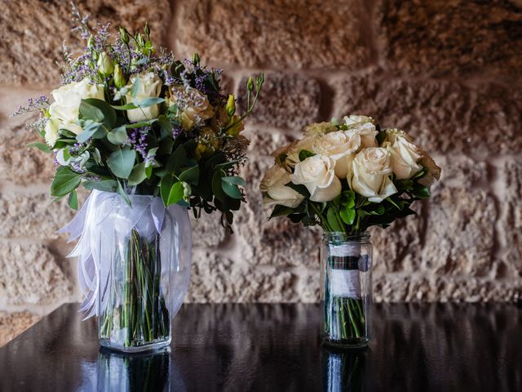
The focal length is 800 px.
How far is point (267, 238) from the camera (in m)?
1.53
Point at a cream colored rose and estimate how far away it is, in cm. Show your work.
Pixel: (72, 103)
Endpoints: (57, 121), (90, 82)
Apparent size = √((90 - 57)² + (121 - 82)²) = 51 px
Actual size ≈ 6.9 cm
Distance = focal length · actual size / apparent size = 800 · 6.9 / 51 = 108.2 cm
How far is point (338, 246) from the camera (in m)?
1.21
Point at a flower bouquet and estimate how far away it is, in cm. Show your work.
Pixel: (139, 171)
Endpoints: (139, 348), (146, 24)
Apparent size = √((146 - 139)² + (348 - 24)²) = 324 px
Actual size ≈ 45.9 cm
Distance = focal length · actual size / apparent size = 800 · 45.9 / 324 = 113.3 cm
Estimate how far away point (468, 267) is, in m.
1.58
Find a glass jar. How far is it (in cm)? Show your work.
Pixel: (138, 269)
Endpoints: (138, 195), (139, 350)
Apparent size = √((139 - 138)² + (350 - 195)²) = 155 px
Actual size ≈ 22.3 cm
Distance = focal length · actual size / apparent size = 800 · 22.3 / 155 = 115.1 cm
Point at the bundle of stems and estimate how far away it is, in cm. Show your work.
Pixel: (136, 296)
Endpoints: (132, 345), (137, 230)
Apparent size = √((137 - 132)² + (345 - 230)²) = 115 px
Actual size ≈ 16.5 cm
Distance = focal length · actual size / apparent size = 800 · 16.5 / 115 = 114.8 cm
